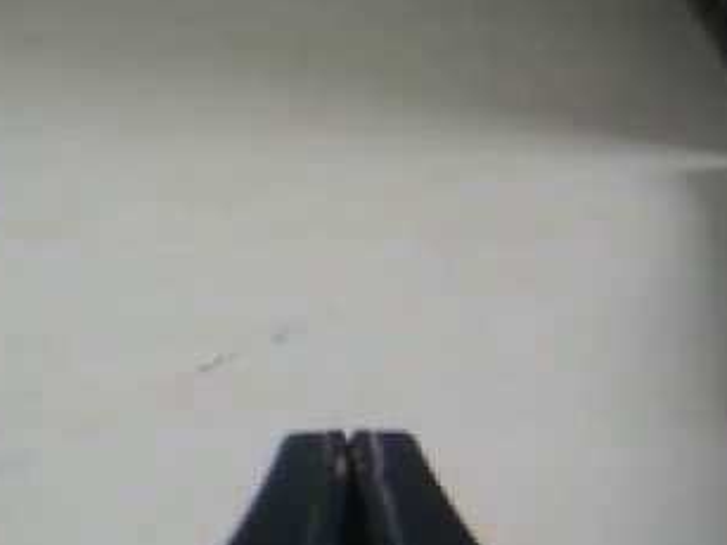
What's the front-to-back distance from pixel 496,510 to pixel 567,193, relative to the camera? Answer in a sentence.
It's 5 inches deeper.
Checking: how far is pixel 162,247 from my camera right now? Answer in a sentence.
Its depth is about 17 inches.
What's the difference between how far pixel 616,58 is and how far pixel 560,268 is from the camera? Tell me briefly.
Roughly 5 inches.
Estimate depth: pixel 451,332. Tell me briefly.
Roughly 16 inches from the viewpoint.
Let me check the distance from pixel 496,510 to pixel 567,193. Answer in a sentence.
I get 7 inches.
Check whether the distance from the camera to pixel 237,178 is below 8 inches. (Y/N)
N
